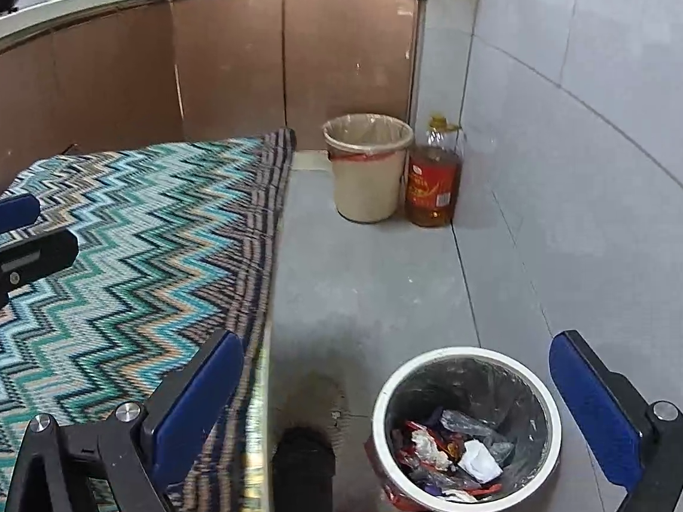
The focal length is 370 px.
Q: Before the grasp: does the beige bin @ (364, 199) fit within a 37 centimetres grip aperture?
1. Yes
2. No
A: 1
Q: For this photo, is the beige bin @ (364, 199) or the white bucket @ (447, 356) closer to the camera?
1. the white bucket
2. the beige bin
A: 1
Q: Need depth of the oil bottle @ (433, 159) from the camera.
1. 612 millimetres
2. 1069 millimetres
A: 2
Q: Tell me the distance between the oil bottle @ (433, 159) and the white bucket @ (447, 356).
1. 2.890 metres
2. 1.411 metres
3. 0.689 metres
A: 3
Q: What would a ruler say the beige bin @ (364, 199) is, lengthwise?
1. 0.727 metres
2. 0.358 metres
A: 2
